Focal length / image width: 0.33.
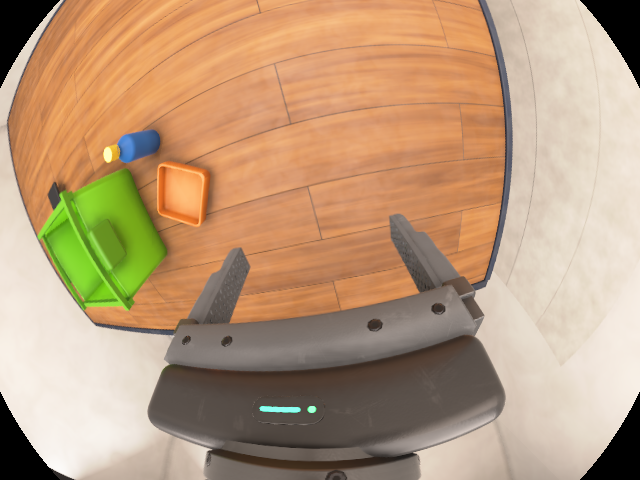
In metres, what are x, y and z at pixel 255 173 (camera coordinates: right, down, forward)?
(-0.121, -0.125, 0.376)

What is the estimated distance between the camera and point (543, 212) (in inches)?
27.18

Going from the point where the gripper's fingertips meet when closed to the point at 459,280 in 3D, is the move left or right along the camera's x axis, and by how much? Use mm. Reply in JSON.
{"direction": "right", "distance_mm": 63}

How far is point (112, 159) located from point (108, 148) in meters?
0.022

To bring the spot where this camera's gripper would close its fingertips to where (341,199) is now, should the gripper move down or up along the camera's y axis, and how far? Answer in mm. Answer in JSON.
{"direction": "up", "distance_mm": 80}

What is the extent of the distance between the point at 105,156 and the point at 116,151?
2.5 cm

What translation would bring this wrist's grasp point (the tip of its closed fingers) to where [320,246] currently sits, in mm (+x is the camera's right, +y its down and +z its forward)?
(5, 12, 305)

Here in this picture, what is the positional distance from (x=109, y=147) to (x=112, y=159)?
0.074 ft

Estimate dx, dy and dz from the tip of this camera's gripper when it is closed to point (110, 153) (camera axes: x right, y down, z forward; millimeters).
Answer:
(-344, -146, 55)

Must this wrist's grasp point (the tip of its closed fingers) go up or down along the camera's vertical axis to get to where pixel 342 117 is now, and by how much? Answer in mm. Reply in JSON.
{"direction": "up", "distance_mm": 214}

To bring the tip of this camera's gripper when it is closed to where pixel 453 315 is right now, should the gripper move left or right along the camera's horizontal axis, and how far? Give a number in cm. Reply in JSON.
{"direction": "right", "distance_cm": 4.4}

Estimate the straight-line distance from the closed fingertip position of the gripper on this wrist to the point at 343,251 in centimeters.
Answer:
31.8

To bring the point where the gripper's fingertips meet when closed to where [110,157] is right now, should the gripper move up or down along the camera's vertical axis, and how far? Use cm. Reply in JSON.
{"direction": "up", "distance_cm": 14.0}

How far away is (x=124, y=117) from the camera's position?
0.920 ft

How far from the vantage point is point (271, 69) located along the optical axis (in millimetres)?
277

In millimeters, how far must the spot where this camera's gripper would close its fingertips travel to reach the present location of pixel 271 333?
95

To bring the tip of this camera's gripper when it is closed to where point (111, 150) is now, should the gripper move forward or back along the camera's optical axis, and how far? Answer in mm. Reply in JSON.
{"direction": "forward", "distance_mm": 54}

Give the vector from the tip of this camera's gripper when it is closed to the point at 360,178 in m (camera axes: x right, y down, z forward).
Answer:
(0.080, -0.117, 0.229)

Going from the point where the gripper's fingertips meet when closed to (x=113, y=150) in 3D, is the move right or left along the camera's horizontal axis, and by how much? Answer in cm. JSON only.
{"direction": "left", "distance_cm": 34.0}

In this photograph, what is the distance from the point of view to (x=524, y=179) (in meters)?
0.791
